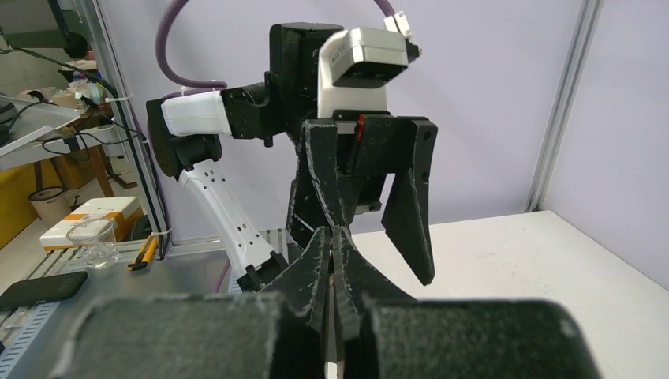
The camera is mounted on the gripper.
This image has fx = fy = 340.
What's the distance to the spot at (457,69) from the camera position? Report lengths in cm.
Approximately 77.1 centimeters.
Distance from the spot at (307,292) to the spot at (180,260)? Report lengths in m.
Close to 0.819 meters.
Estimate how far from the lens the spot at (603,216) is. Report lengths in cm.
Roughly 78.9 centimeters from the viewpoint.
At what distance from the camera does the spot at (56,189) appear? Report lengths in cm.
That's 249.3 centimeters.
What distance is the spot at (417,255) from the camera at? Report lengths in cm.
26.2 centimeters or so.
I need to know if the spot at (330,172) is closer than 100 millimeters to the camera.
no
